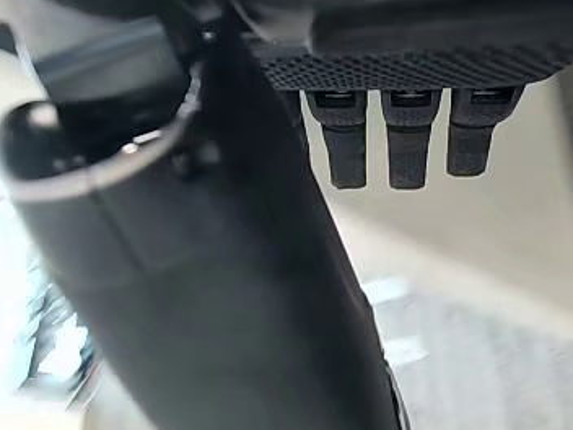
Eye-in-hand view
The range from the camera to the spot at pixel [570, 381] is 60.1 cm.
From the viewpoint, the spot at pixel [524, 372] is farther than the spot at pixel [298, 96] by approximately 54.8 cm.
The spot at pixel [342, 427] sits 7.0 cm from the camera.
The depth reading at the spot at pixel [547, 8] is 4.8 cm.
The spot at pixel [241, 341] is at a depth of 6.2 cm.
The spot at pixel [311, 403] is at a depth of 6.7 cm.
